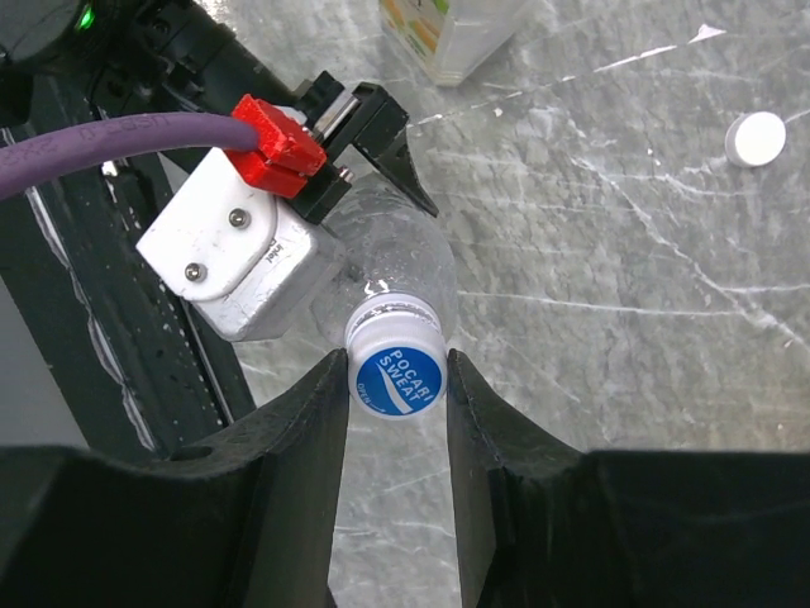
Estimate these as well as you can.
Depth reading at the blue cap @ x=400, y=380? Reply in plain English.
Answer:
The z-distance from the camera to the blue cap @ x=400, y=380 is 13.9 cm.
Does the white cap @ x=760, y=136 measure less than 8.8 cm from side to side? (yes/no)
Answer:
Yes
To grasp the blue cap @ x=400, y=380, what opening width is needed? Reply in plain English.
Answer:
The blue cap @ x=400, y=380 is approximately 2.7 cm in width.
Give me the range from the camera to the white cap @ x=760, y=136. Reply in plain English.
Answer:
In this image, the depth of the white cap @ x=760, y=136 is roughly 37.0 cm.
